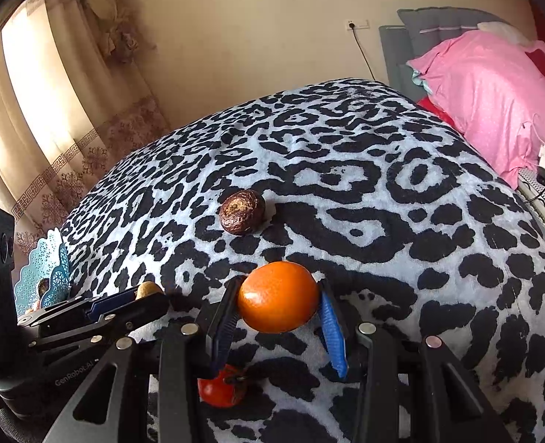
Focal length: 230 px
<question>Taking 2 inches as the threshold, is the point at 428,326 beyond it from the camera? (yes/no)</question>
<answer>yes</answer>
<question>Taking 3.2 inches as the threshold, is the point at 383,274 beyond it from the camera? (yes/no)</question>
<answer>yes</answer>
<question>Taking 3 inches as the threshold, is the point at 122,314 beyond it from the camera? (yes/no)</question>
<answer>yes</answer>
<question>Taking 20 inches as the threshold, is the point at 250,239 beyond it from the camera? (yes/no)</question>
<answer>no</answer>
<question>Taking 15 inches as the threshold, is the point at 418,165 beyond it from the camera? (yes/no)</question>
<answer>no</answer>
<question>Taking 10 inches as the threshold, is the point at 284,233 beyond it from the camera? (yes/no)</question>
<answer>no</answer>
